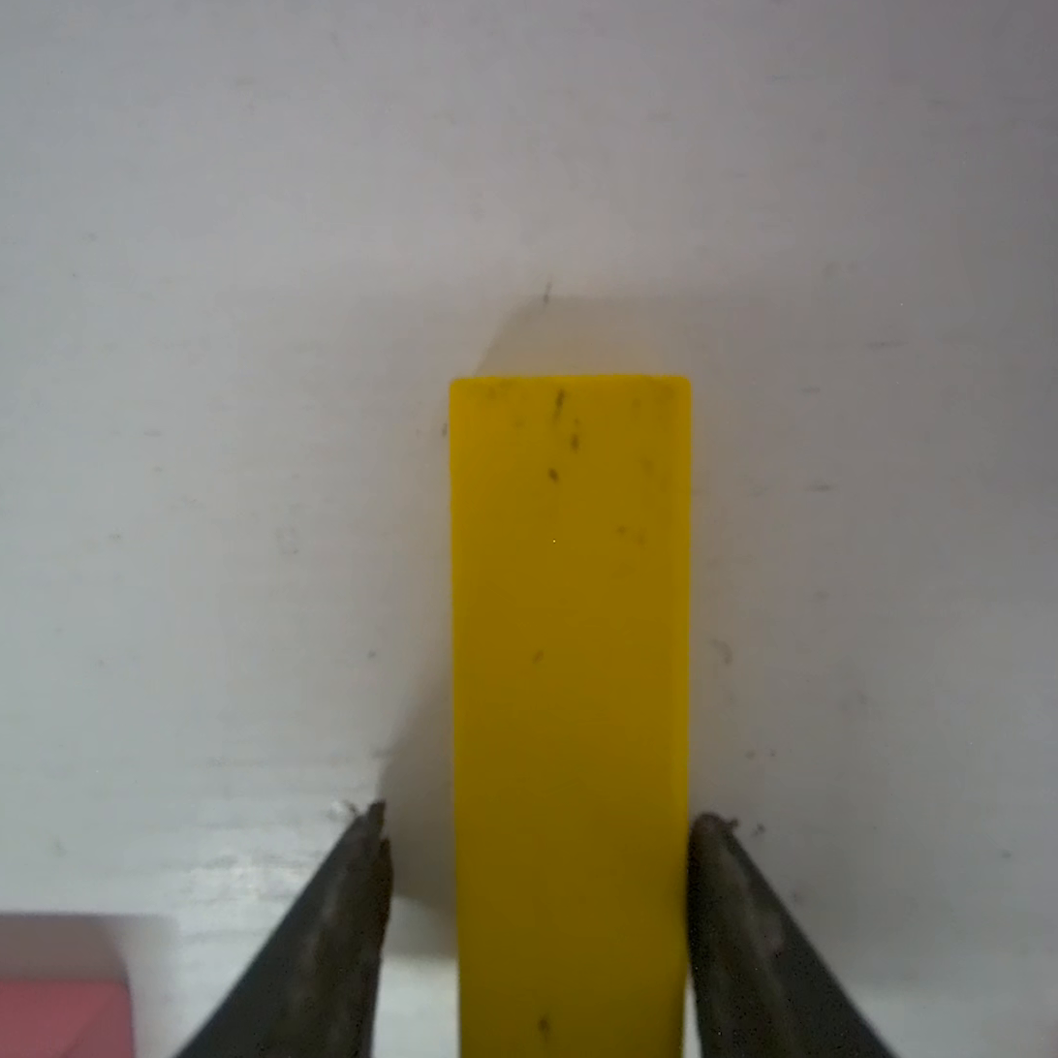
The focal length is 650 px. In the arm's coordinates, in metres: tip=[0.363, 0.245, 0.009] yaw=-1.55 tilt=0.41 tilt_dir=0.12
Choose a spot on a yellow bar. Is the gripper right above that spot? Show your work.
Yellow bar: pixel (572, 690)
Where the gripper would land: (550, 860)
Error right in the picture: about 0.003 m
Error up in the picture: about 0.028 m
Picture right, in the arm's axes = (cos(yaw), sin(yaw)) = (cos(-1.55), sin(-1.55)) = (0.021, -1.000)
Picture up, in the arm's axes = (-sin(yaw), cos(yaw)) = (1.000, 0.021)
Move = error right * picture right + error up * picture up = 0.003 * (0.021, -1.000) + 0.028 * (1.000, 0.021) = (0.028, -0.002) m
Target = tip + move = (0.363, 0.245) + (0.028, -0.002) = (0.391, 0.243) m
Length of the move = sqrt(0.028^2 + (-0.002)^2) = 0.028 m
Lined up (within 0.02 m)? 0.028 >= 0.02, so no
